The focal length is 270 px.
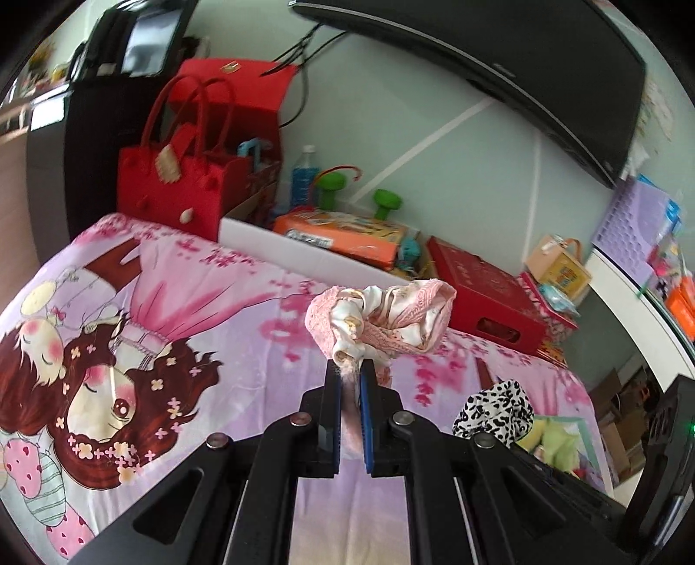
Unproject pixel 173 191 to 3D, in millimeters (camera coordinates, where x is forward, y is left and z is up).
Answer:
(391, 322, 201)

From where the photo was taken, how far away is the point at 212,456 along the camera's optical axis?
0.057 meters

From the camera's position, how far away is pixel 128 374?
0.188 metres

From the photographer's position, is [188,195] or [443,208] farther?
[443,208]

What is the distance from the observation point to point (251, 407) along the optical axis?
0.226 metres

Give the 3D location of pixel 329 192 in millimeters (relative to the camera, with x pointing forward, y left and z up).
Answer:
(608, 40, 257)

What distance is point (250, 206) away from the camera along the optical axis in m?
0.526

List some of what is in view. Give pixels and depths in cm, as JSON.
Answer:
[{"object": "printed sheet", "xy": [243, 295], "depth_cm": 33.6}, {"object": "pink scrunchie", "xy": [382, 317], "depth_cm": 13.8}]

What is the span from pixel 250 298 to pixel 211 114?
0.421 meters

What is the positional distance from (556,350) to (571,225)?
0.412 m

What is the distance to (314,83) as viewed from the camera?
0.497 meters

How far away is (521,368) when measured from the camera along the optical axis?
42.9cm

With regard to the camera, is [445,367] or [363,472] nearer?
[363,472]

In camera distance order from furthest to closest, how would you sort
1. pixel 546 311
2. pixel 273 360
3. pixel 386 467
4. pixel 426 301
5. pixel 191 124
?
pixel 546 311 > pixel 191 124 > pixel 273 360 > pixel 426 301 > pixel 386 467

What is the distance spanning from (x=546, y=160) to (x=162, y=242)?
0.937 m

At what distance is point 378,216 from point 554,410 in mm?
603

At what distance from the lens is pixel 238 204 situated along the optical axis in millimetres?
462

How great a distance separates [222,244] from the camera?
1.400ft
